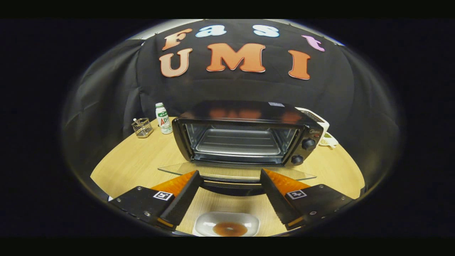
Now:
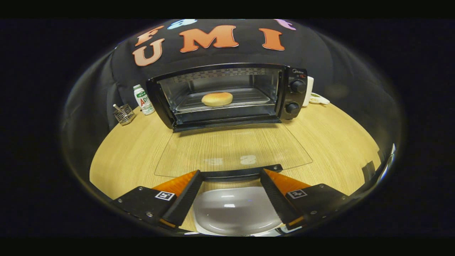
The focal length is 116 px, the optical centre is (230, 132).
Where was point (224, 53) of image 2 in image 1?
[250, 79]
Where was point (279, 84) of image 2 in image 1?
[293, 141]
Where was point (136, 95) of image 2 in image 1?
[157, 114]
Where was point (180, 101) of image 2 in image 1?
[200, 138]
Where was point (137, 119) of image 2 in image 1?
[154, 135]
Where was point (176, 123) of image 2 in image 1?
[193, 157]
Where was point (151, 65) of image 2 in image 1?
[176, 78]
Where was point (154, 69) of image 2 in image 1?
[179, 83]
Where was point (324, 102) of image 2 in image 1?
[332, 145]
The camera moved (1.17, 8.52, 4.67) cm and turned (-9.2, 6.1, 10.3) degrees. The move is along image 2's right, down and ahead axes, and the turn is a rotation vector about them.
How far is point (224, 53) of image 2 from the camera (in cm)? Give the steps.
Match in image 1: (250, 79)
Lens distortion: too large to triangulate
Estimated depth ≈ 66.1 cm
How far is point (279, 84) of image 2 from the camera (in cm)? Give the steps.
Match in image 1: (293, 141)
Lens distortion: too large to triangulate
Estimated depth ≈ 22.9 cm
